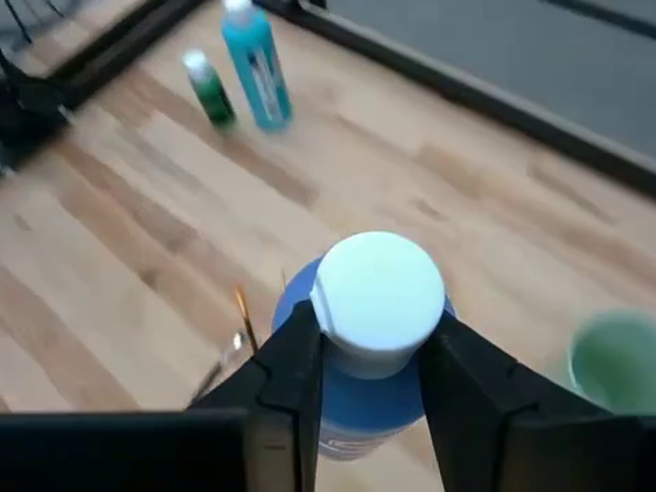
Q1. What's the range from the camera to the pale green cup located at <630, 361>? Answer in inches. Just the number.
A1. 13

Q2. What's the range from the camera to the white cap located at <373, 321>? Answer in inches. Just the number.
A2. 4

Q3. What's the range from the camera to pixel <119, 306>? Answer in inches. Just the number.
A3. 19

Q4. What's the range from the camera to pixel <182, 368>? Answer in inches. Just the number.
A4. 18

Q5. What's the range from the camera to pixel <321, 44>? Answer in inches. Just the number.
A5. 25

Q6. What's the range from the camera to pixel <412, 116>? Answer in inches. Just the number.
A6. 22

